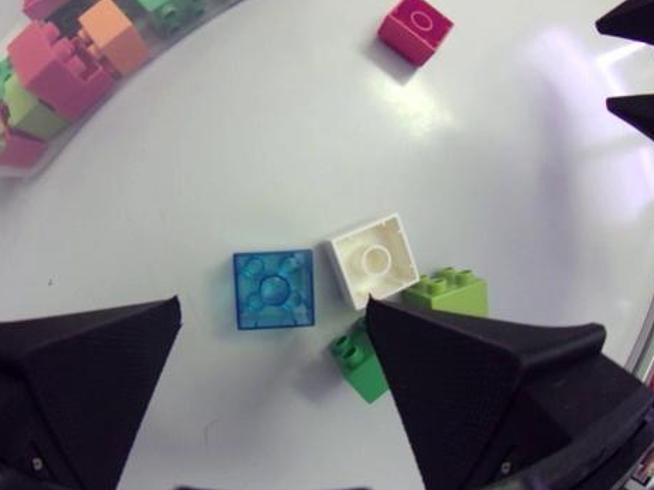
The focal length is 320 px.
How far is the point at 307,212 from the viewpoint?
150 millimetres

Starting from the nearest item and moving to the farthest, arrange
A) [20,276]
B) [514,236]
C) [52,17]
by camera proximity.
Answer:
[52,17] < [20,276] < [514,236]

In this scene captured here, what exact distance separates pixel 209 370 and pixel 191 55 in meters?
0.164

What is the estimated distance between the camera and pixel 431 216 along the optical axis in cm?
16.3

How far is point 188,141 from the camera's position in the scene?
13.7 cm

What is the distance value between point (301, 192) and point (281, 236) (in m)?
0.023

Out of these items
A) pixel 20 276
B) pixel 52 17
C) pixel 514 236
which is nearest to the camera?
pixel 52 17

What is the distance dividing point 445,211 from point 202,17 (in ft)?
0.547

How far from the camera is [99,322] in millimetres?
56

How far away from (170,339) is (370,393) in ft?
0.278

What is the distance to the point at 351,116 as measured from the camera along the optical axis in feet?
0.500

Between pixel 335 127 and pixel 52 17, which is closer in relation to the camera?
pixel 52 17

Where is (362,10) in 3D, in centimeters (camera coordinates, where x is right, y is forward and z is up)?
(2.7, 15.3, 13.7)

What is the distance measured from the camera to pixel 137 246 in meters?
0.134

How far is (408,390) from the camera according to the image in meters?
0.083

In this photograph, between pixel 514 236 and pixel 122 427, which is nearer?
pixel 122 427

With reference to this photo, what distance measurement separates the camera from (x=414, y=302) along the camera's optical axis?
147mm

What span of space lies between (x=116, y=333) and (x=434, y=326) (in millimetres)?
76

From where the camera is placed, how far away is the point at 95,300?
13.0 cm

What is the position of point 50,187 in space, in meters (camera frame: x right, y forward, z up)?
(-0.147, 0.122, 0.029)

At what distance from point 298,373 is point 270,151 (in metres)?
0.110

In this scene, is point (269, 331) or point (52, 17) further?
point (269, 331)

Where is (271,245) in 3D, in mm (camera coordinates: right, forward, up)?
(-25, 147, 0)
